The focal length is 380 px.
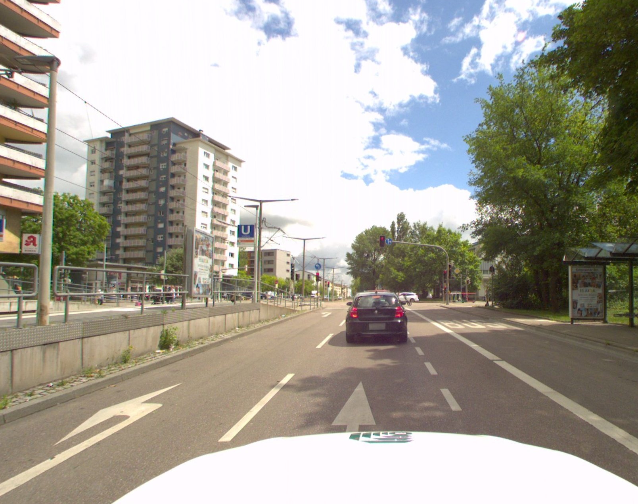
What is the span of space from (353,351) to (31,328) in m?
5.74

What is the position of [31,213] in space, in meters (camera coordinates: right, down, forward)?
(-21.50, -2.70, 33.48)

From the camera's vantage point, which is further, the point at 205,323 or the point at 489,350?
the point at 205,323

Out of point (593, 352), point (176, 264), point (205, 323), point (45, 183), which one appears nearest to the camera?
point (45, 183)

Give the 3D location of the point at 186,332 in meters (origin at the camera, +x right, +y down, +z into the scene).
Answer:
(-3.29, 2.07, 10.33)

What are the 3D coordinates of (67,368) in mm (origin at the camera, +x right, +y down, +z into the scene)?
(-3863, 1839, 6549)

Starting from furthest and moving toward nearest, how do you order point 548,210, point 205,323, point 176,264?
point 176,264, point 548,210, point 205,323

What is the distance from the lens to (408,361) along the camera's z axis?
24.7 feet

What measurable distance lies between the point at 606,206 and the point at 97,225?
44.8m

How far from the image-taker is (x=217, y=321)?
1224 cm

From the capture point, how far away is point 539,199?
62.4 ft

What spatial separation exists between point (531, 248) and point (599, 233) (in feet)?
12.9

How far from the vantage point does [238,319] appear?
14.0 meters

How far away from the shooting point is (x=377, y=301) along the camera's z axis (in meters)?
12.3

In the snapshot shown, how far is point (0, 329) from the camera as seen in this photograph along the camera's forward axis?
575 centimetres

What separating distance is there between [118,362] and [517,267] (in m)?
25.2

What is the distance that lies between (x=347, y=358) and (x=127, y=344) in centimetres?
431

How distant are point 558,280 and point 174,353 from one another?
2336cm

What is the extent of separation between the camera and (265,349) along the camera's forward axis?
973 cm

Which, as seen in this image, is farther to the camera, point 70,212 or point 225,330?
point 70,212

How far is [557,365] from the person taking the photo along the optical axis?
6.58 metres

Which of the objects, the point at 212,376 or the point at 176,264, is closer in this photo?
the point at 212,376

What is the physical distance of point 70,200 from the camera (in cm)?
4339
